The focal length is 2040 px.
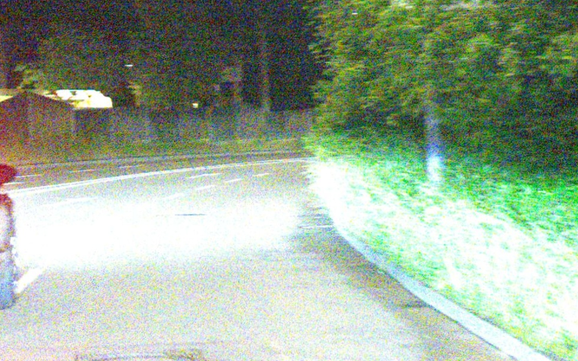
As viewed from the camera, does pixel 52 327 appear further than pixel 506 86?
No

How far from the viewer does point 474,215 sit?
677 inches

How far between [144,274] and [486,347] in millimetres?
7505

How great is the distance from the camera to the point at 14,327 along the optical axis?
50.3 feet

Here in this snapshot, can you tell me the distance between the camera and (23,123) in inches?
3080

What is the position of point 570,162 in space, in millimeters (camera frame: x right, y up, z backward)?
(2333, 151, -16941)

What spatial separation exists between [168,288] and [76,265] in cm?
296

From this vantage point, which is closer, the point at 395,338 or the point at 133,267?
the point at 395,338

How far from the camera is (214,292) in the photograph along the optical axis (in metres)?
18.3

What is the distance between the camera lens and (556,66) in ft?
55.5

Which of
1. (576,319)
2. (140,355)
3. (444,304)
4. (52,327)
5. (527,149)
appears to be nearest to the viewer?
(576,319)

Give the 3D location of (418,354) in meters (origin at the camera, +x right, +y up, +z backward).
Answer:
(0.83, -1.11, -13.19)

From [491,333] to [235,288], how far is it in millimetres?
5082

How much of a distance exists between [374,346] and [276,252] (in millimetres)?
9951

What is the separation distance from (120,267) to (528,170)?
558cm

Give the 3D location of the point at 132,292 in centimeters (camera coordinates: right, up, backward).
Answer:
(-139, -100, -1822)

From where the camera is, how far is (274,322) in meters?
15.4

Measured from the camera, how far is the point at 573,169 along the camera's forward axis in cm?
1753

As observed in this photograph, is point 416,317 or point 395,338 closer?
point 395,338

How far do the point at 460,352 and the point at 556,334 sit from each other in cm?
108

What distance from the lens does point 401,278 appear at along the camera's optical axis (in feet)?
63.7

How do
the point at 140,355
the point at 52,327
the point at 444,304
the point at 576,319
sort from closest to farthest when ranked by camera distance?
the point at 576,319
the point at 140,355
the point at 52,327
the point at 444,304

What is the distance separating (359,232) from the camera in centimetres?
2725
